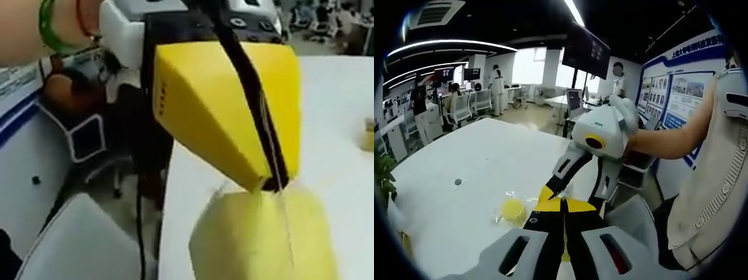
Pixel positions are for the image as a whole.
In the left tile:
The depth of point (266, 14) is 11 cm.
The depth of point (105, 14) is 11 cm.
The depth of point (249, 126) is 7 cm.
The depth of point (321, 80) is 112 cm.
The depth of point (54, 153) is 214 cm.
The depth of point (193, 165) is 66 cm.
